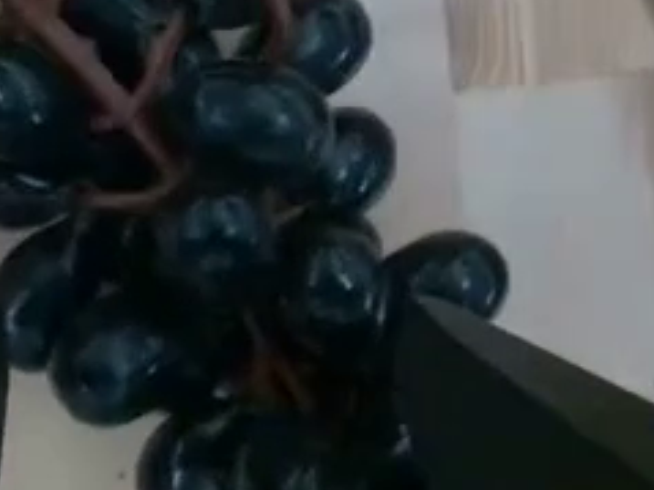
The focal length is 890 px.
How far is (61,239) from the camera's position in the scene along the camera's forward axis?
0.12 meters

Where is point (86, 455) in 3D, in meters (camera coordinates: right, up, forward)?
(-0.041, -0.036, 0.150)

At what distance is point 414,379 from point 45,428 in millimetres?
73

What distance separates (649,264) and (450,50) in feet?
0.18

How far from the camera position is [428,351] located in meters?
0.10

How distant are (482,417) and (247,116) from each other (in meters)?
0.04

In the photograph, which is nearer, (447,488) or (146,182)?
(447,488)

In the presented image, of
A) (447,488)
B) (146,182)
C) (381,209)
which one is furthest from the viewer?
(381,209)

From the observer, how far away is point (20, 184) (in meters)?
0.12

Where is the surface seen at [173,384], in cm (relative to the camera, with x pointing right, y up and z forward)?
(-2.1, -1.9, 12.1)

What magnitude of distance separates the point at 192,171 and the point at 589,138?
3.41 inches

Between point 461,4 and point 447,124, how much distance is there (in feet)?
0.07

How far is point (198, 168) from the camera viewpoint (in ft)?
0.38

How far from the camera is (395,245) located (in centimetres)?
16.5

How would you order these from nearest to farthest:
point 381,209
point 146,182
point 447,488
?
point 447,488
point 146,182
point 381,209

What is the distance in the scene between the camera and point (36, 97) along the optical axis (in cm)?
10.9

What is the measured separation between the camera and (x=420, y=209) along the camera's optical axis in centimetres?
16.5

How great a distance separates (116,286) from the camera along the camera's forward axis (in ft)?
0.40

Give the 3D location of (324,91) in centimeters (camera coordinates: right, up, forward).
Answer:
(-0.1, 2.2, 13.3)

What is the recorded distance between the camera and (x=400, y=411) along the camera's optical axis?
0.365ft

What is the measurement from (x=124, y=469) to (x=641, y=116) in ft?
0.37

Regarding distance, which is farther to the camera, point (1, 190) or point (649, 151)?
point (649, 151)

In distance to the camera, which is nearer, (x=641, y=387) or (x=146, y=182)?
(x=146, y=182)
